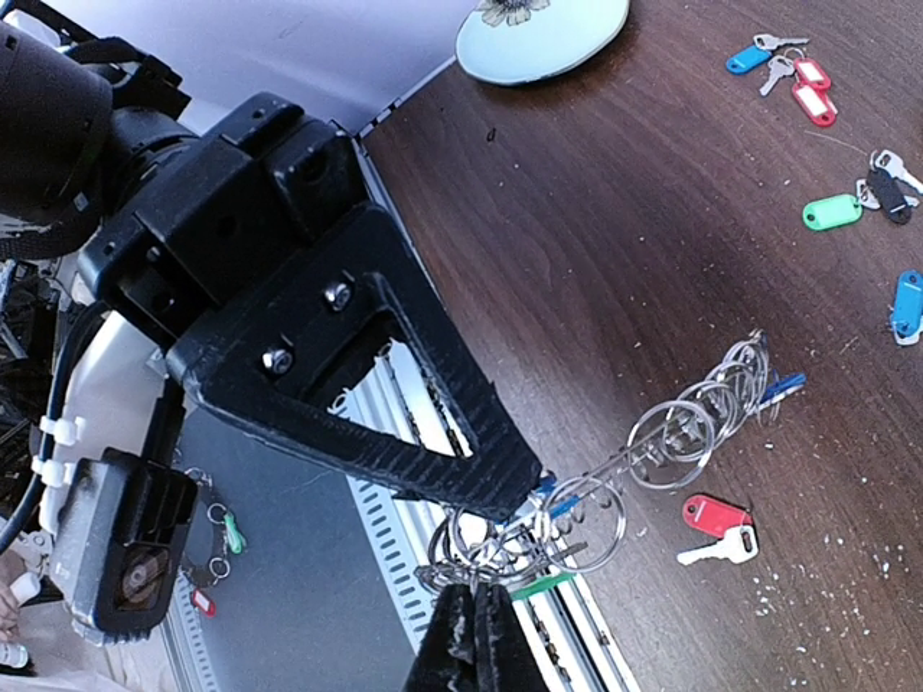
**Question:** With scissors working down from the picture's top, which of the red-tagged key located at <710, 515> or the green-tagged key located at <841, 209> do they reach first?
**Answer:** the green-tagged key

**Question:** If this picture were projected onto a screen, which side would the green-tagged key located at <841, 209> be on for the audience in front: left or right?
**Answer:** right

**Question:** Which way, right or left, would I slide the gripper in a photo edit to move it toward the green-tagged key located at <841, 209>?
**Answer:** right

